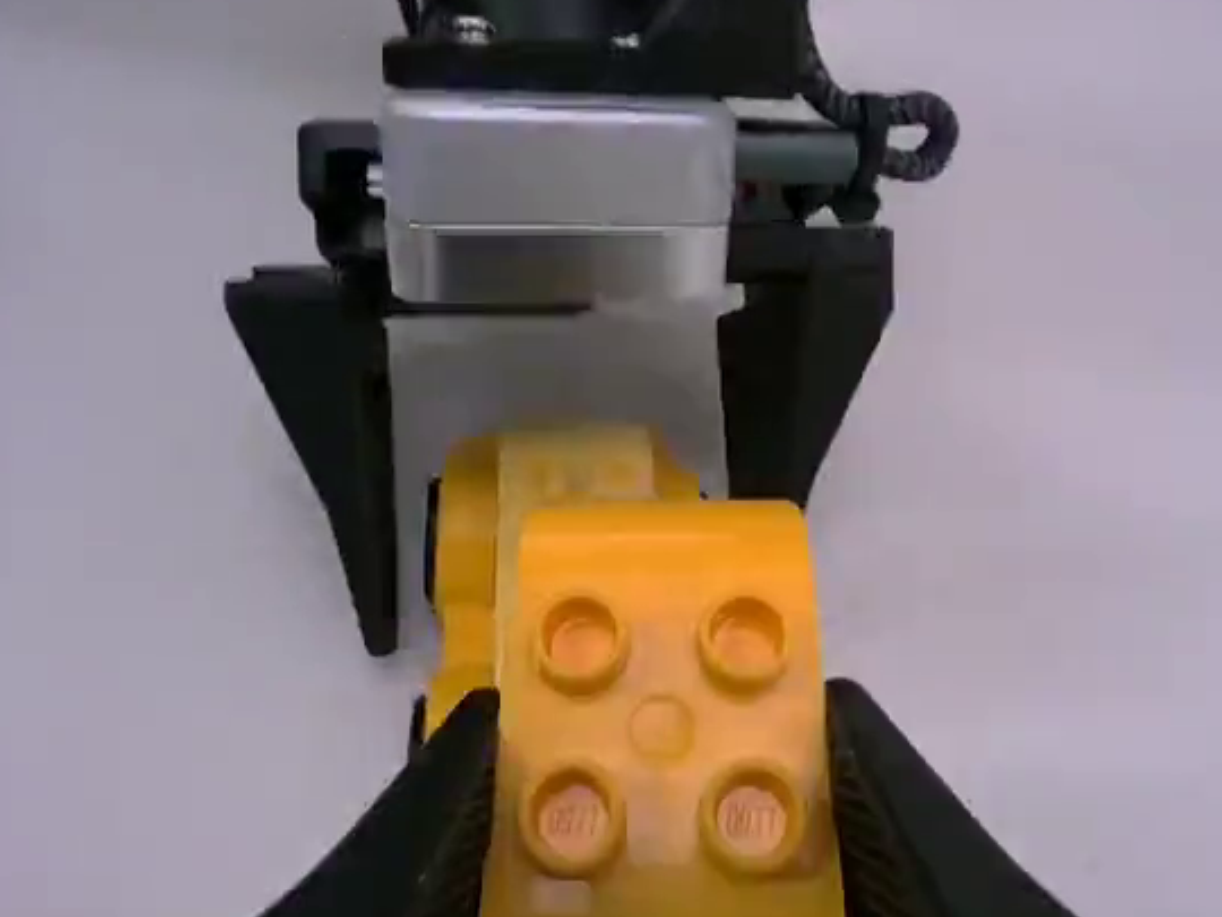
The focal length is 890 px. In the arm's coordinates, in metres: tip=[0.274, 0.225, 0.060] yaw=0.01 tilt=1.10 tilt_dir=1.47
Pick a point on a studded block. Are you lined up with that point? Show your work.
Studded block: pixel (664, 730)
Where the gripper would land if it went straight down: (672, 736)
Gap right in the image ≈ -0.002 m
Gap up in the image ≈ -0.002 m
Image right, in the arm's axes = (cos(yaw), sin(yaw)) = (cos(0.01), sin(0.01)) = (1.000, 0.010)
Image up, in the arm's axes = (-sin(yaw), cos(yaw)) = (-0.010, 1.000)
Move = gap right × image right + gap up × image up = -0.002 × (1.000, 0.010) + (-0.002) × (-0.010, 1.000) = (-0.002, -0.002) m
New position = tip + move = (0.274, 0.225) + (-0.002, -0.002) = (0.272, 0.223) m
Length of the move = √((-0.002)² + (-0.002)²) = 0.003 m
Lined up (within 0.02 m)? 0.003 < 0.02, so yes
